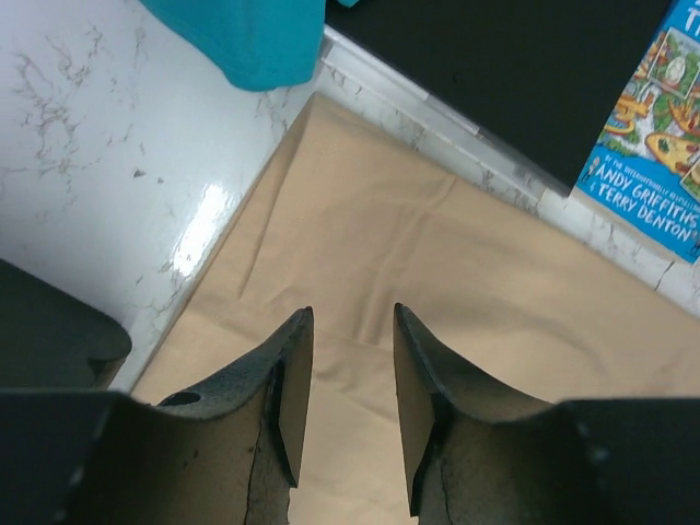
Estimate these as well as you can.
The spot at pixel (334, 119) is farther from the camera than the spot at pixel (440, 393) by 9in.
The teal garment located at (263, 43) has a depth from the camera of 10in.
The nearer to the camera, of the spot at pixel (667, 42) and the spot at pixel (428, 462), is the spot at pixel (428, 462).
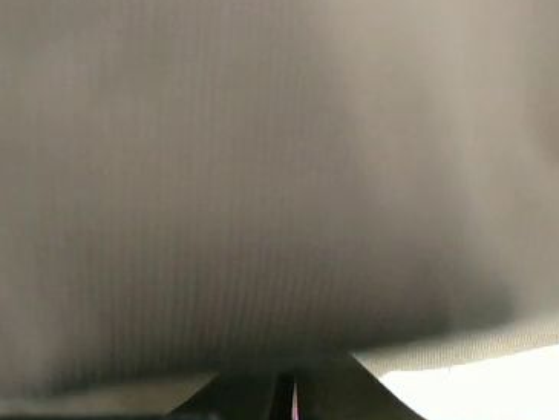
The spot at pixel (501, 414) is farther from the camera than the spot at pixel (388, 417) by 4in.
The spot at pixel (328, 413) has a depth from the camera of 3in.
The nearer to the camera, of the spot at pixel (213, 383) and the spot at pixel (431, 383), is the spot at pixel (213, 383).
